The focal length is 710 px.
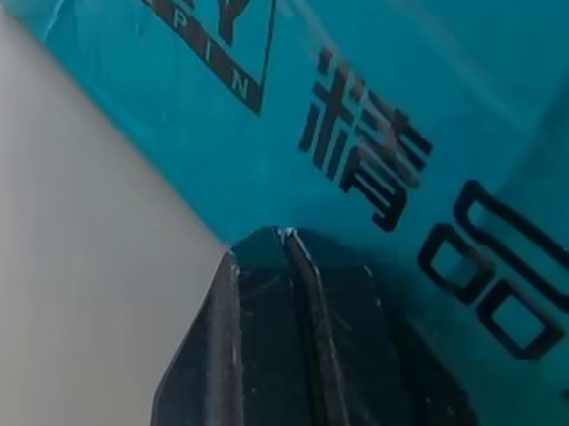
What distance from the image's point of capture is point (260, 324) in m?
0.069

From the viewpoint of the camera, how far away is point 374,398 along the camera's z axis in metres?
0.063

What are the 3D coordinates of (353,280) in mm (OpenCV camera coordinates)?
(7, 7, 78)

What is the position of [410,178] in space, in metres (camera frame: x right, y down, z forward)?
(0.014, -0.004, 0.079)

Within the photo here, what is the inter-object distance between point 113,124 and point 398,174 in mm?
96

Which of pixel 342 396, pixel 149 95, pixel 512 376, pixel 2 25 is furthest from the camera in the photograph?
pixel 2 25

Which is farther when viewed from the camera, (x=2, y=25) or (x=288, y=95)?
(x=2, y=25)

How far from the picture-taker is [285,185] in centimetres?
10.0

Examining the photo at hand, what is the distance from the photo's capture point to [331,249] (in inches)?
3.66

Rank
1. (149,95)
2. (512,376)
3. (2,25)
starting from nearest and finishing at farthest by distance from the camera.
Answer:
(512,376) → (149,95) → (2,25)

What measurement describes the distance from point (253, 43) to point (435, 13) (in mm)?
35

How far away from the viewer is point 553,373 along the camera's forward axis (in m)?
0.079

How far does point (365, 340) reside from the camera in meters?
0.070

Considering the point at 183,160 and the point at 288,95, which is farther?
the point at 183,160

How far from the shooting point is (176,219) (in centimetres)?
14.5

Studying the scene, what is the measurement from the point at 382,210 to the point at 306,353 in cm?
2.4

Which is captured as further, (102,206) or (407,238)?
(102,206)

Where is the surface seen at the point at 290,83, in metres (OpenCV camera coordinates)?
(0.001, -0.016, 0.089)

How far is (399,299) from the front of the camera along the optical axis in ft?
0.297

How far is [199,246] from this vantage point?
0.461 feet

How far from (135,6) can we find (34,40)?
0.069 metres

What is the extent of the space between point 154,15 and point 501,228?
0.231ft

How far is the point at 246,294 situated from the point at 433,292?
0.97 inches
